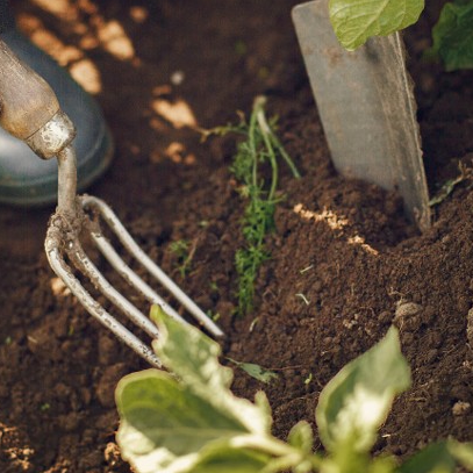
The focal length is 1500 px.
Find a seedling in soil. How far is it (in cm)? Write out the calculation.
Position in the image: (257, 194)
Edge pixels: (248, 313), (259, 97)
Size in the image = sqrt((259 - 248)^2 + (313 - 97)^2) = 216 px
True size ≈ 12.9 cm
Distance from the camera = focal length * true size / size in the image = 1500 * 12.9 / 216 = 89.6 cm
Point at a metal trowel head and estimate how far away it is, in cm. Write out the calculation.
Position in the image: (365, 107)
Edge pixels: (312, 0), (425, 228)
Size in the image = sqrt((425 - 312)^2 + (228 - 0)^2) = 254 px
True size ≈ 14.4 cm
Distance from the camera = focal length * true size / size in the image = 1500 * 14.4 / 254 = 85.0 cm
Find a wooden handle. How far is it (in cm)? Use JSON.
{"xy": [4, 73], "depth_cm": 77.1}
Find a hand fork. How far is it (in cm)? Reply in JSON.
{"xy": [72, 207], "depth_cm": 81.8}
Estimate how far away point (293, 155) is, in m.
0.904
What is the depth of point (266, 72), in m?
0.955
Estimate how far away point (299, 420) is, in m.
0.777
